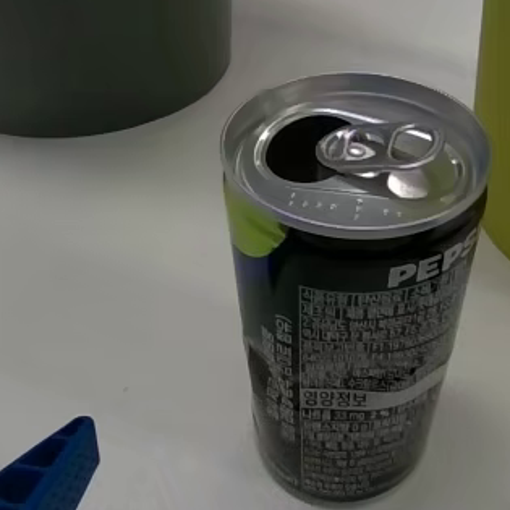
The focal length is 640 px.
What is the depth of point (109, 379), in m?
0.201
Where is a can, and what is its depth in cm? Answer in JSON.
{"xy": [353, 235], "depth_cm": 10.7}
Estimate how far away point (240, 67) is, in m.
0.357
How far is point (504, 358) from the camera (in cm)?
21.3
